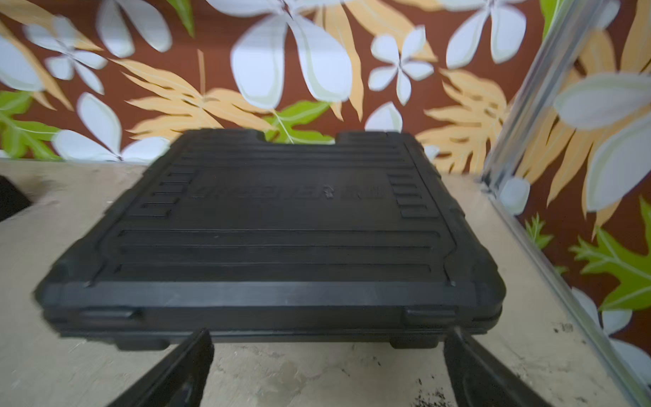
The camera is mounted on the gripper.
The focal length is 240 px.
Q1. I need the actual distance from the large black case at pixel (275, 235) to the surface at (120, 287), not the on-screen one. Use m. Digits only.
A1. 0.117

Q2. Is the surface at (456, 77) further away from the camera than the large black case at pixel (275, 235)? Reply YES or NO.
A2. YES

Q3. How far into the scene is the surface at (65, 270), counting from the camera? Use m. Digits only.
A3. 0.183

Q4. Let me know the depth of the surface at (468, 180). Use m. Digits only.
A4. 0.444

